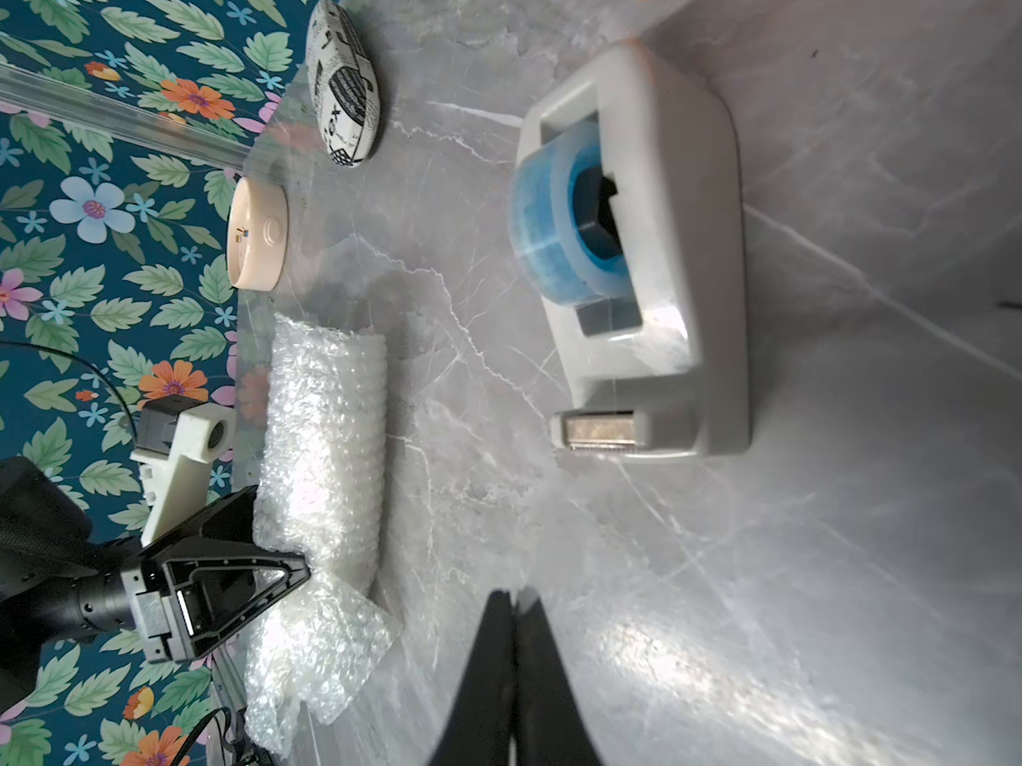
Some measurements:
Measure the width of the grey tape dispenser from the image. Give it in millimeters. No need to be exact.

Measured across, the grey tape dispenser comes to 71 mm.

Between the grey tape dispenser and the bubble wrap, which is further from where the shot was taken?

Between the bubble wrap and the grey tape dispenser, the greater distance from the camera belongs to the bubble wrap.

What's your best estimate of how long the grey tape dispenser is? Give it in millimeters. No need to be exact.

The real-world length of the grey tape dispenser comes to approximately 108 mm.

